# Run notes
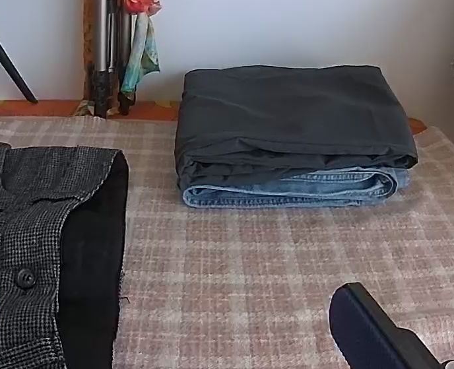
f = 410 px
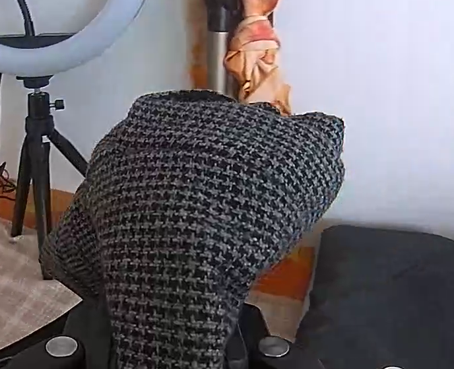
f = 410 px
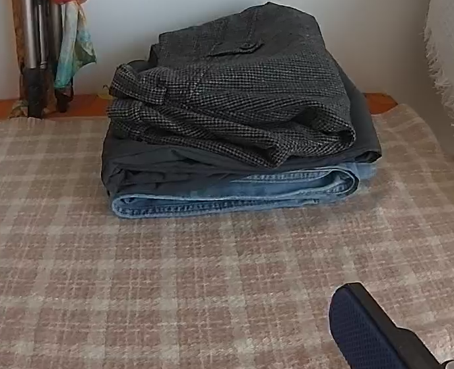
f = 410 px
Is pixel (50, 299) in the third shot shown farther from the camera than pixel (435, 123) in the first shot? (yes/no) No
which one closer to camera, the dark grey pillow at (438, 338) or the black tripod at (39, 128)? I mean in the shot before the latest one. The dark grey pillow
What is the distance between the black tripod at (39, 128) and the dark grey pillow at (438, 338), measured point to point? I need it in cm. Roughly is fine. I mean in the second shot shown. 42 cm
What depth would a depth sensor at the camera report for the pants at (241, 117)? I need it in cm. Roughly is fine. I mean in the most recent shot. 34 cm
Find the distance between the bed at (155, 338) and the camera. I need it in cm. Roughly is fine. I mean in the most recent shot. 26 cm
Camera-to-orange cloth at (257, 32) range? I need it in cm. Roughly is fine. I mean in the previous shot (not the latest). 28 cm
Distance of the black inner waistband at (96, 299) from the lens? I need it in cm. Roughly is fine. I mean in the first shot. 27 cm
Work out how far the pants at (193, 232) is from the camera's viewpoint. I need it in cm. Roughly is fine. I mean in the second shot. 9 cm
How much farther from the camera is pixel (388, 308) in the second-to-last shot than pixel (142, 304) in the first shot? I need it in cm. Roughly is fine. 5 cm
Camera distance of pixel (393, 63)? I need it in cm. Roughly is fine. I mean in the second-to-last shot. 31 cm
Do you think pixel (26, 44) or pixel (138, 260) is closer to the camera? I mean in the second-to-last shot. Pixel (138, 260)
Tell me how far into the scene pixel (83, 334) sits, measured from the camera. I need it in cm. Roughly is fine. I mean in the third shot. 25 cm
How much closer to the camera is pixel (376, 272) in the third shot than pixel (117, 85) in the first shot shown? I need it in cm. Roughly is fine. 22 cm
